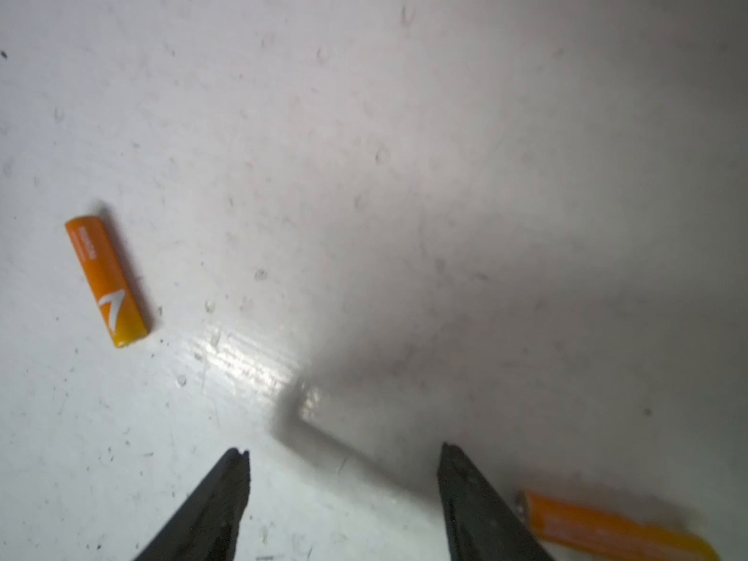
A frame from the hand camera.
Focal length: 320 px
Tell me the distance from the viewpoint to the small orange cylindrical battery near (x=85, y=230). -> 0.104 m
